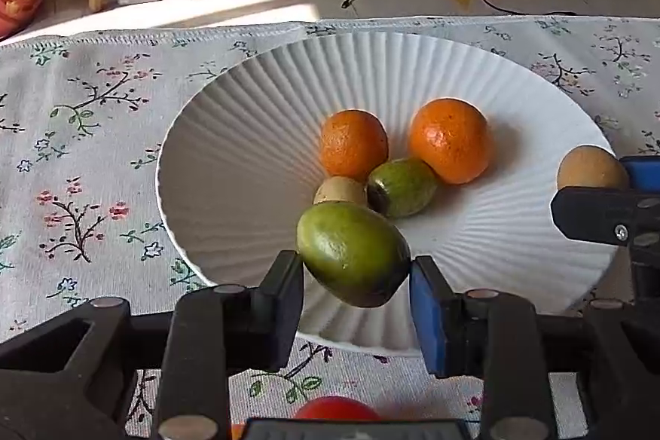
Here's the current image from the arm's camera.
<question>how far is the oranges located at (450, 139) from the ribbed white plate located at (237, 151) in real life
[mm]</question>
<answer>102 mm</answer>
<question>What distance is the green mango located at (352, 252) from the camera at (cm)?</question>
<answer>14.7 cm</answer>
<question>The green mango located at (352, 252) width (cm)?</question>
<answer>3.3 cm</answer>
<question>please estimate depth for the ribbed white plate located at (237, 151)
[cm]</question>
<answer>27.0 cm</answer>
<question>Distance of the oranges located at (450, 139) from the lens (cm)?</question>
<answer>25.9 cm</answer>
